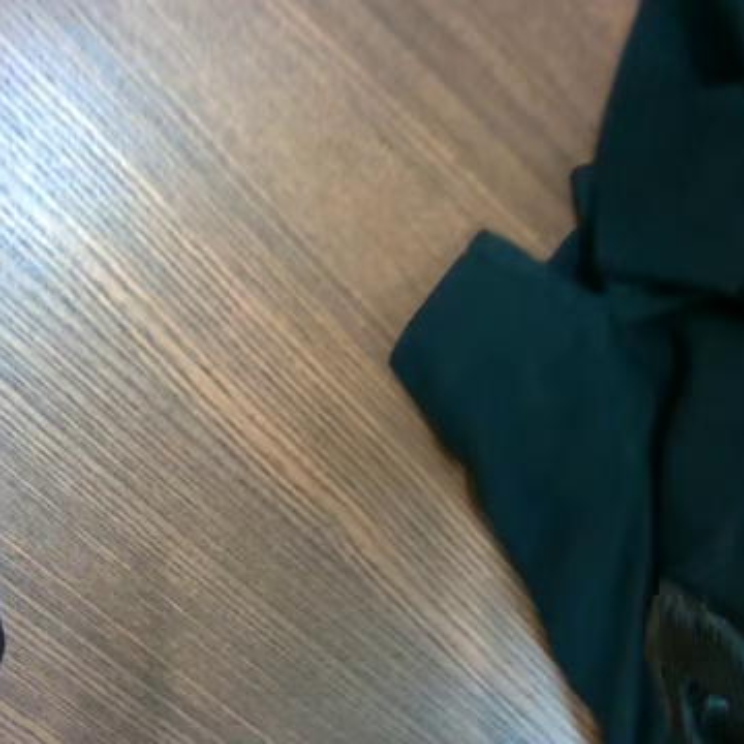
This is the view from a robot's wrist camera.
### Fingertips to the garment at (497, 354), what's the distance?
Distance is 13.9cm.

